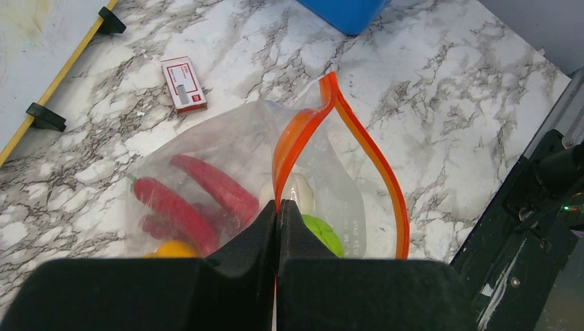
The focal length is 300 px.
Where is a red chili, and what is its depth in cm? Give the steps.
Pixel: (153, 193)
Edge pixels: (170, 221), (187, 202)
Apparent size = sqrt((187 - 170)^2 + (221 - 202)^2) = 25 px
Actual size ≈ 2.4 cm
Distance from the camera = focal length * actual size / apparent size = 300 * 2.4 / 25 = 28.8 cm
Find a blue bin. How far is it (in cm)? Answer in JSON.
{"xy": [349, 14], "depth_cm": 43.8}
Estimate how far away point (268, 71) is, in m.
0.419
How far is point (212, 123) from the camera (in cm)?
37.0
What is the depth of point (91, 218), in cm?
30.5
